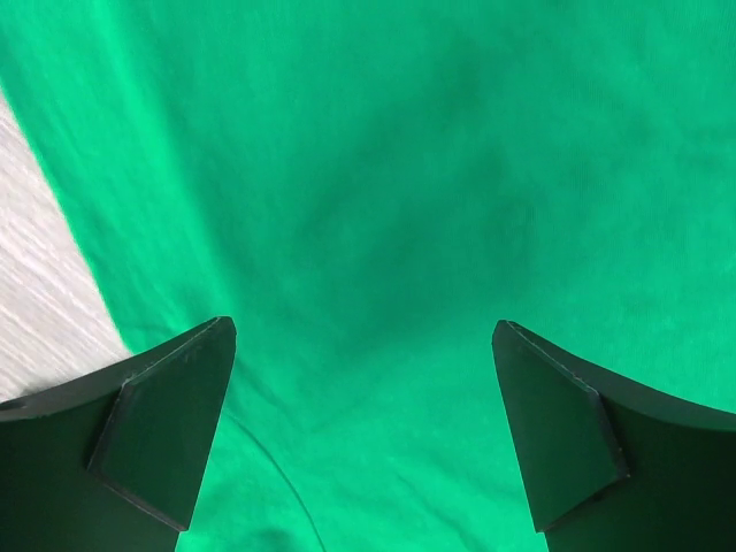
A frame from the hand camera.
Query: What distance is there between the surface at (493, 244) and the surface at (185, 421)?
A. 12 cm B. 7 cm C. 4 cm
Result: A
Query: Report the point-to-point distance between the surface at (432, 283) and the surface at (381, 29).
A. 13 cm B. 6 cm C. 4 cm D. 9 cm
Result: D
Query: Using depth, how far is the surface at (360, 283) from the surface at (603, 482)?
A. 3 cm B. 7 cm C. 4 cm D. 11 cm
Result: D
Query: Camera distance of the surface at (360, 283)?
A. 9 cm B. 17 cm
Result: B
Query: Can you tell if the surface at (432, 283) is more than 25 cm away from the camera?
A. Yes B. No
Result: B
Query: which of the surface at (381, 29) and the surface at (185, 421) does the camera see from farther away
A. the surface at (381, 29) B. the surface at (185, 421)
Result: A
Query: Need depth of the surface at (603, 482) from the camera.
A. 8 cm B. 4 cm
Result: A
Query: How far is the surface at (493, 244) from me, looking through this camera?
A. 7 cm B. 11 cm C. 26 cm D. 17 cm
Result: D
